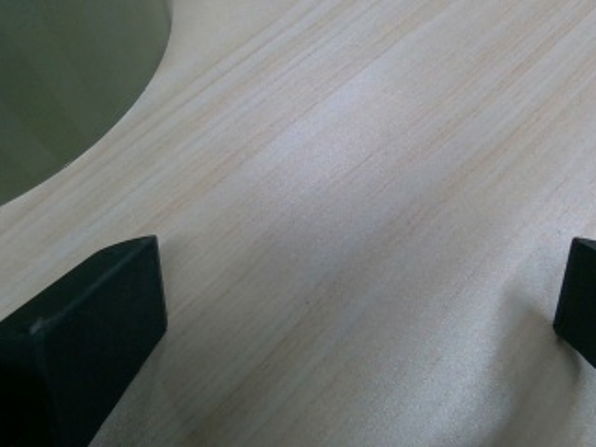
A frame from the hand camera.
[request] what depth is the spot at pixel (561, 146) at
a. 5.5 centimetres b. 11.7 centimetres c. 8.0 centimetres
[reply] b. 11.7 centimetres
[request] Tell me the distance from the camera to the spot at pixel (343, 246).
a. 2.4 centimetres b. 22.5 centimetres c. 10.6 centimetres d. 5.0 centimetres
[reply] c. 10.6 centimetres
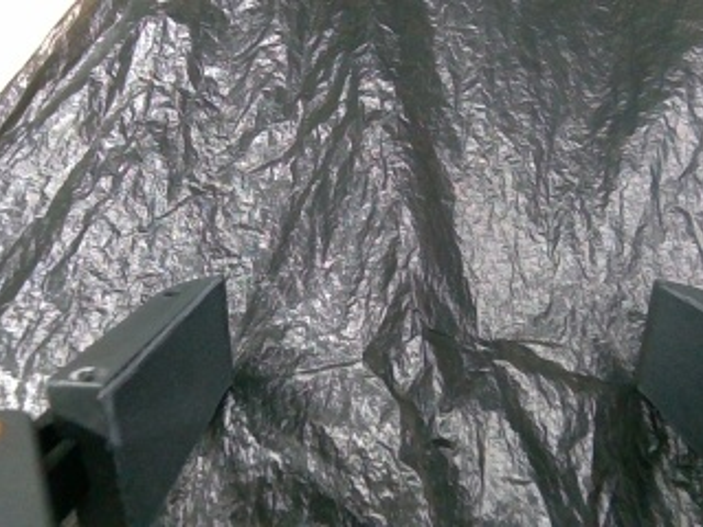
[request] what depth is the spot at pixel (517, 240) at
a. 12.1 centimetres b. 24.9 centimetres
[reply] a. 12.1 centimetres
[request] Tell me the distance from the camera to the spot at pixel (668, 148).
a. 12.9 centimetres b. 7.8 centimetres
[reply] a. 12.9 centimetres
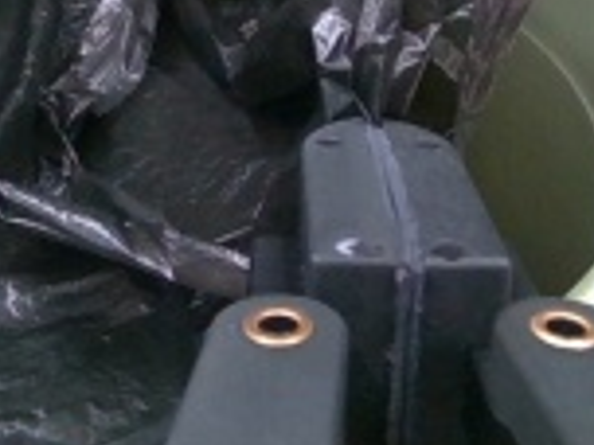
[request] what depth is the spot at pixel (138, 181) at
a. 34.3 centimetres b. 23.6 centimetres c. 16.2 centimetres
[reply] c. 16.2 centimetres
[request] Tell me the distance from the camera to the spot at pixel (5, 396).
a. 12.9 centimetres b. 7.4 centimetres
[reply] a. 12.9 centimetres
